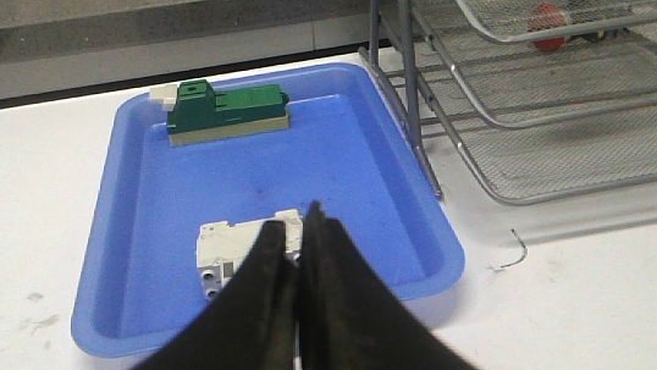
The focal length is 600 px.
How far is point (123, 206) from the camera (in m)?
0.50
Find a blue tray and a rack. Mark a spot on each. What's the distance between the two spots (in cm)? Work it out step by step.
Blue tray: pixel (344, 155), depth: about 54.9 cm
Rack: pixel (562, 98), depth: about 57.5 cm
Offset across the image: about 21.6 cm
Depth offset = 57.5 - 54.9 = 2.6 cm
Total distance = sqrt(offset across the image^2 + depth offset^2) = sqrt(21.6^2 + 2.6^2) = 21.8 cm
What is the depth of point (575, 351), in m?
0.36
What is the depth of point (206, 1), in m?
0.67
